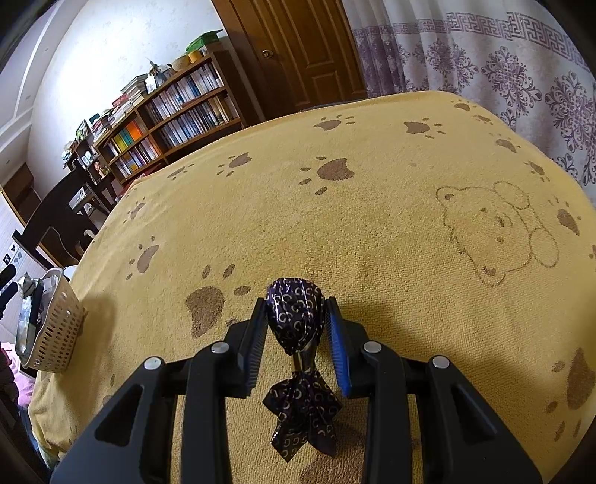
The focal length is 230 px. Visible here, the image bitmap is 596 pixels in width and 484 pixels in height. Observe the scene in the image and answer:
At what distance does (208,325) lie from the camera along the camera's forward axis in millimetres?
154

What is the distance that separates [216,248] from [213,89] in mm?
1544

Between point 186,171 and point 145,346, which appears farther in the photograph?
point 186,171

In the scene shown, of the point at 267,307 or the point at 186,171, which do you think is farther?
the point at 186,171

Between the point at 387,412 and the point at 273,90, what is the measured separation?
5.728 ft

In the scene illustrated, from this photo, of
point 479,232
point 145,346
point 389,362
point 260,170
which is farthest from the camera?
point 260,170

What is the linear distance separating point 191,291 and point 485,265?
0.23 meters

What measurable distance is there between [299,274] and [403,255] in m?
0.07

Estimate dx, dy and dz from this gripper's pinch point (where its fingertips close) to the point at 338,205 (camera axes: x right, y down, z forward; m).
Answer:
(0.035, -0.071, 0.062)

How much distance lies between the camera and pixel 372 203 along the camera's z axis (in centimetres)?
18.0

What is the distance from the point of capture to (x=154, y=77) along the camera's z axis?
1102mm

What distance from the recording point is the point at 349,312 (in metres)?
0.13

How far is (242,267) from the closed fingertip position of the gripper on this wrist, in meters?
0.07

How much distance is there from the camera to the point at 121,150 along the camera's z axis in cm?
163.4

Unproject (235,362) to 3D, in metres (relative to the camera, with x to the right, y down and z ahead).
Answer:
(-0.022, 0.041, 0.071)

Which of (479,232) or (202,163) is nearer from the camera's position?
(479,232)

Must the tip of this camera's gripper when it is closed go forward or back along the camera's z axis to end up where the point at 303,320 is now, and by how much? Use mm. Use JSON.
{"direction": "back", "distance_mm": 28}

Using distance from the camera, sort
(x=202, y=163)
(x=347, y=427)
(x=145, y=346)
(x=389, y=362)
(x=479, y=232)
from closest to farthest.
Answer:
(x=389, y=362)
(x=347, y=427)
(x=479, y=232)
(x=145, y=346)
(x=202, y=163)

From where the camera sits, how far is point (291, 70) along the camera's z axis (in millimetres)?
1231

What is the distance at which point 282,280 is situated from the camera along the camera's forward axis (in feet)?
0.38

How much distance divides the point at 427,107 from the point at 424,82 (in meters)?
0.64

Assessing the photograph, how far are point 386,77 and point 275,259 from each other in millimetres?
1243

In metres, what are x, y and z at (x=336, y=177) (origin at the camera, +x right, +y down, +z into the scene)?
(0.040, -0.068, 0.219)

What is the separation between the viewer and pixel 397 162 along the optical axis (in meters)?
0.20

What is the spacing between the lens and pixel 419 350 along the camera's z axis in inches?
3.91

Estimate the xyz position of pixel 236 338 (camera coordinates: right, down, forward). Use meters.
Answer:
(-0.024, 0.037, 0.083)

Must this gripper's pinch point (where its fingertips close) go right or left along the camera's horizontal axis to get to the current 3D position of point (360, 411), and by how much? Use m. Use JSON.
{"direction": "right", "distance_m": 0.031}
